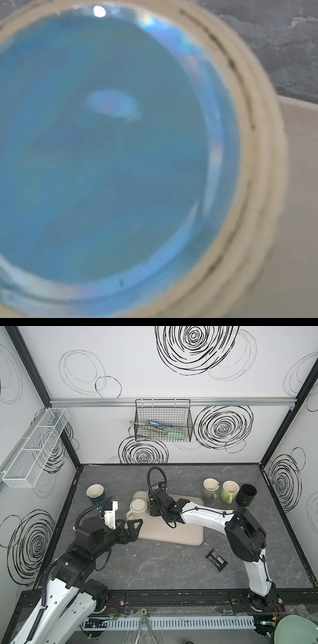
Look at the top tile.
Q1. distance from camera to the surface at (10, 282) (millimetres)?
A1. 68 millimetres

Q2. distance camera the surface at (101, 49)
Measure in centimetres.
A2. 8.1 centimetres

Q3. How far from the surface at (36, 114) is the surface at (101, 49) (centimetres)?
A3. 1.9 centimetres

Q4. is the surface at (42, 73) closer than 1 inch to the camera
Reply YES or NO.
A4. NO

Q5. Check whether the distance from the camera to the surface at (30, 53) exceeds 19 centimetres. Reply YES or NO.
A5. NO

